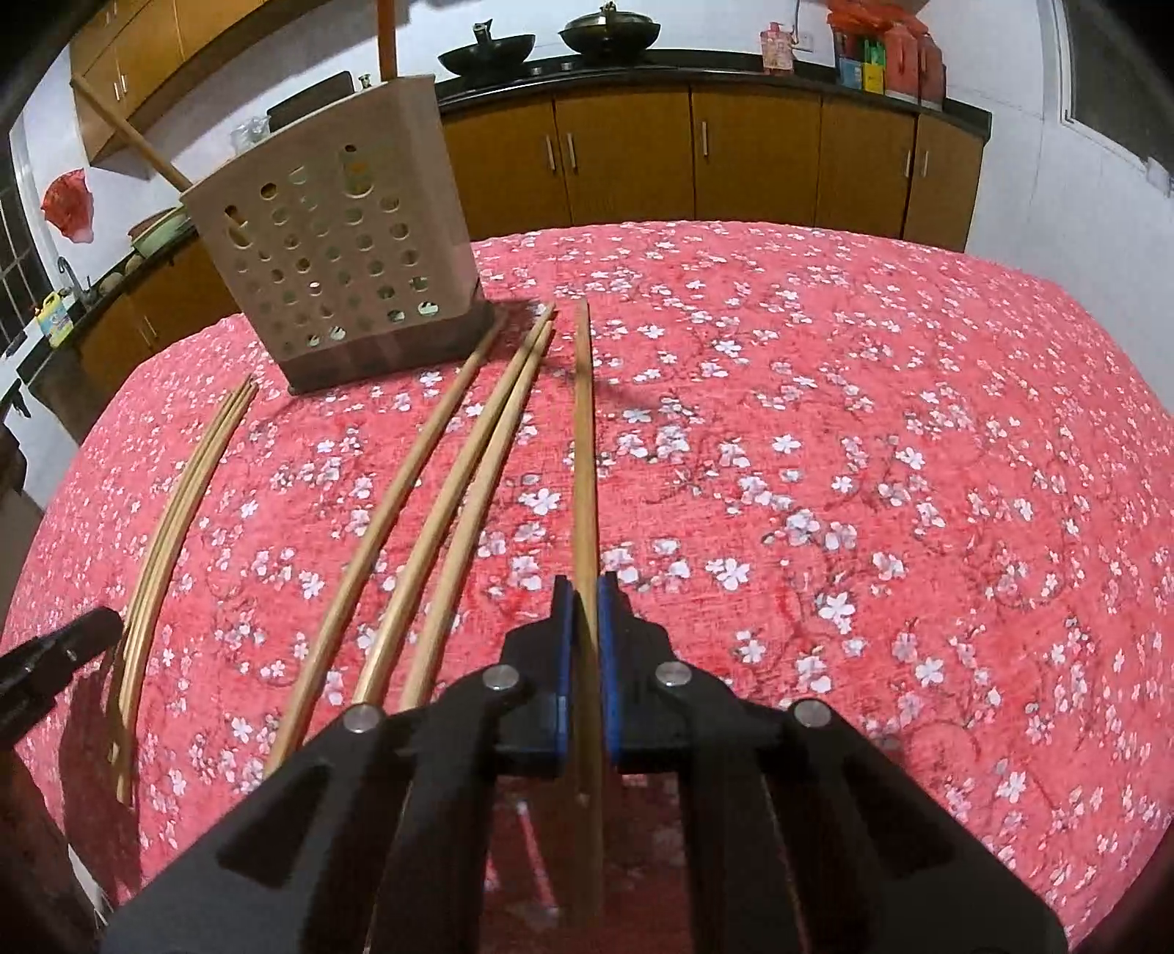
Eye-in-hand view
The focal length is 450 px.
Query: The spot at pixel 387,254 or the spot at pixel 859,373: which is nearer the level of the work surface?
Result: The spot at pixel 859,373
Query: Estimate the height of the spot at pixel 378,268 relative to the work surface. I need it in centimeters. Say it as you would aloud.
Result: Six centimetres
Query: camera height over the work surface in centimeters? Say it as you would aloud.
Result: Twelve centimetres
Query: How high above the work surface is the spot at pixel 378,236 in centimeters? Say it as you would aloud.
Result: Seven centimetres
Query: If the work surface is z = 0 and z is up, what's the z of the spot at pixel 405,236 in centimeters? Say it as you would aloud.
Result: Seven centimetres
